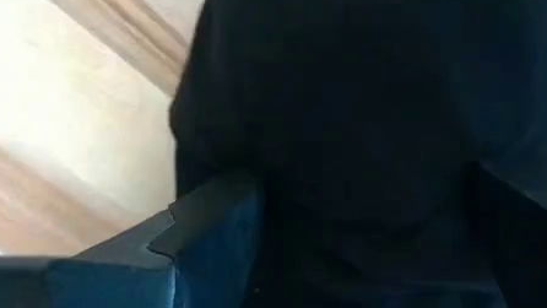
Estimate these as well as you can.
> The gripper tips — how far from the black garment at pixel x=384, y=65?
3.0 cm
